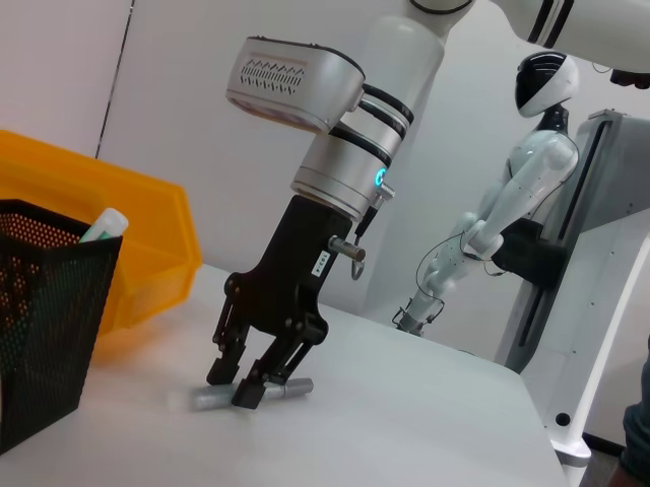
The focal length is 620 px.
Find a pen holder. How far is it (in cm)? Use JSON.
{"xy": [55, 278], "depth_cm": 30.4}
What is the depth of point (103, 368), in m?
0.432
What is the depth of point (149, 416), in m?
0.388
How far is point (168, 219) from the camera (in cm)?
54.2
